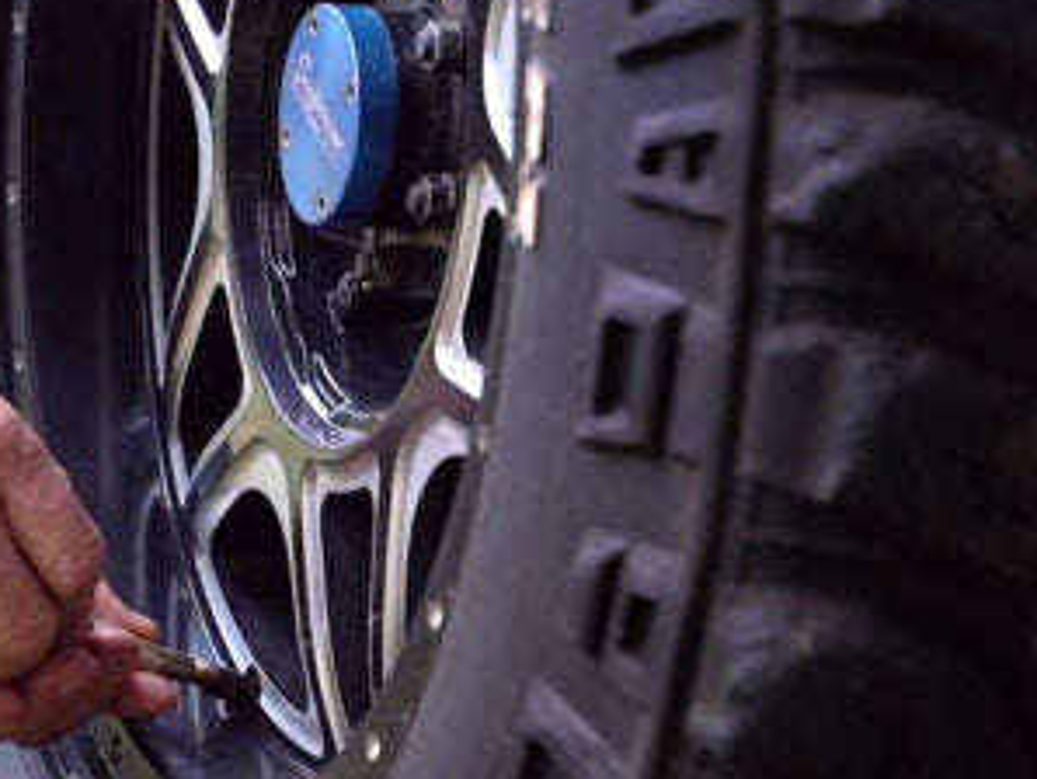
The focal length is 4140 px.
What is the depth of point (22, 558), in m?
1.427
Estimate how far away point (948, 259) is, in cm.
110.9
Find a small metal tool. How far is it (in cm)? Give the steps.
Pixel: (203, 676)
Endpoints: (140, 652), (262, 693)
Size in the image = sqrt((262 - 140)^2 + (693 - 652)^2) = 129 px
True size: about 4.9 cm
Depth = focal length * true size / size in the image = 4140 * 4.9 / 129 = 157.3 cm
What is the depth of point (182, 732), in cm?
160.2
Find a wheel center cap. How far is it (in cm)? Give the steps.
Pixel: (339, 113)
Endpoints: (332, 220), (346, 5)
Size in the image = sqrt((346 - 332)^2 + (220 - 5)^2) = 215 px
True size: about 7.7 cm
Depth = focal length * true size / size in the image = 4140 * 7.7 / 215 = 148.3 cm
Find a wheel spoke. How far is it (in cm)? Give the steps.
Pixel: (287, 554)
Endpoints: (227, 446), (307, 752)
Size in the image = sqrt((307 - 227)^2 + (752 - 446)^2) = 316 px
True size: about 12.2 cm
Depth = focal length * true size / size in the image = 4140 * 12.2 / 316 = 159.8 cm
